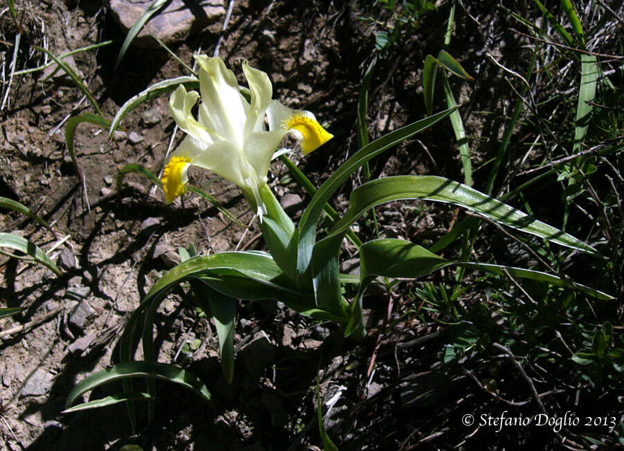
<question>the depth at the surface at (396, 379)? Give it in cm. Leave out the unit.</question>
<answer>28.9</answer>
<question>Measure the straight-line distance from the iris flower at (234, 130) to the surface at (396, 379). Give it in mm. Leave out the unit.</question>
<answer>139</answer>
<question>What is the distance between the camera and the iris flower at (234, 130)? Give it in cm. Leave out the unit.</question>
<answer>25.7</answer>
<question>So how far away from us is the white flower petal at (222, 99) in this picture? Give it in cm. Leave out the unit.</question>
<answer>25.6</answer>
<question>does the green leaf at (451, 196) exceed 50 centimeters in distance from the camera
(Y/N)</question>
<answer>N</answer>
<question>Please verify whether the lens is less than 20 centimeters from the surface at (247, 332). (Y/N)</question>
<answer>N</answer>
